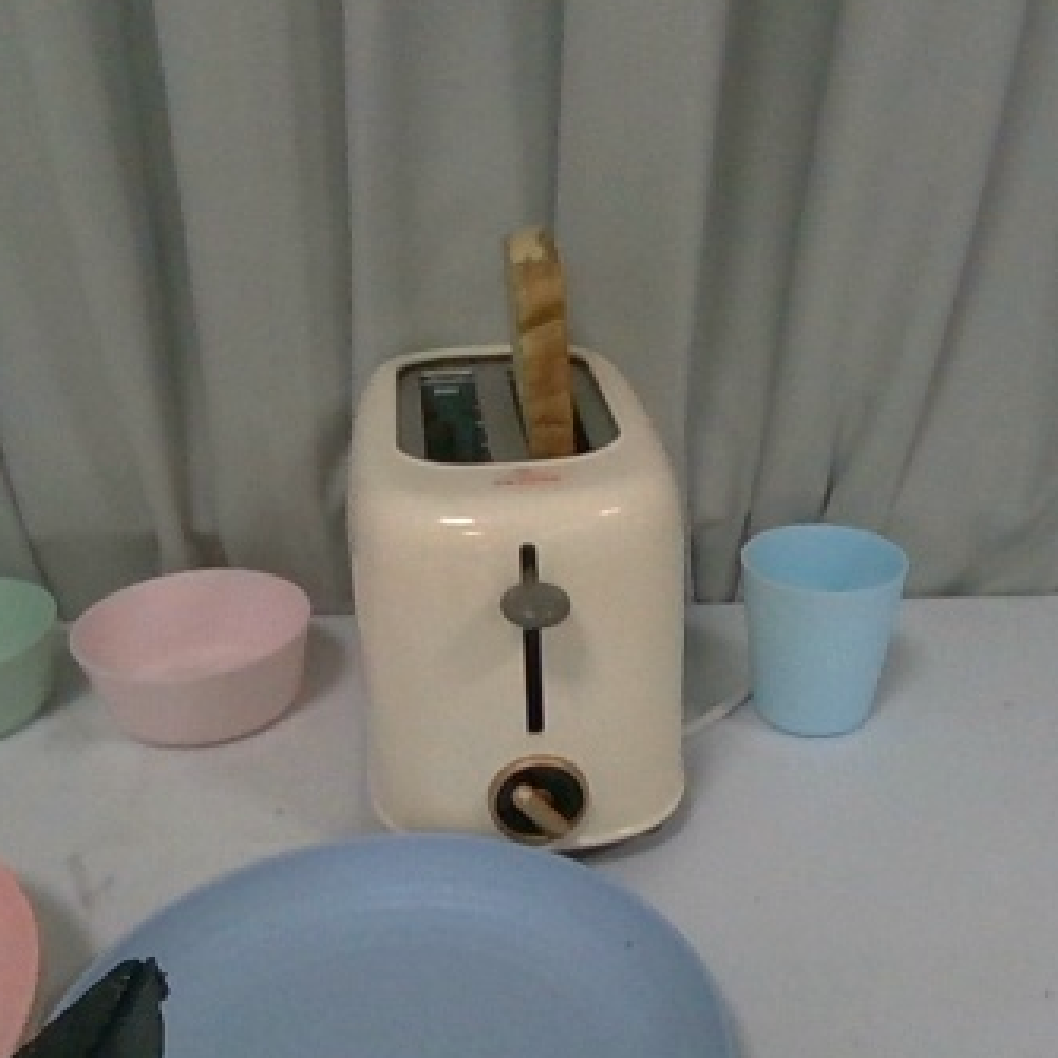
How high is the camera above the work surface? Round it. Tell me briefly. The camera is 0.33 meters above the work surface.
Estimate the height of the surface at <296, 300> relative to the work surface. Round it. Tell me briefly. Relative to the work surface, the height of the surface at <296, 300> is 0.19 meters.
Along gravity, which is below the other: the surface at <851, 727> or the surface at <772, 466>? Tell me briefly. The one that's lower is the surface at <851, 727>.
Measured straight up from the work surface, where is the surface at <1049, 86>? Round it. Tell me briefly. Relative to the work surface, the height of the surface at <1049, 86> is 0.28 meters.
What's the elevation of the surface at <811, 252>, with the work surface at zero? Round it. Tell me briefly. Relative to the work surface, the height of the surface at <811, 252> is 0.21 meters.
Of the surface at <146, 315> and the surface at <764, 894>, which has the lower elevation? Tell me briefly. Of the surface at <146, 315> and the surface at <764, 894>, the surface at <764, 894> is lower.
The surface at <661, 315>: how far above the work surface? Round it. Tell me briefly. The surface at <661, 315> is 0.18 meters above the work surface.
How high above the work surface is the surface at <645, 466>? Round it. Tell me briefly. Relative to the work surface, the height of the surface at <645, 466> is 0.16 meters.
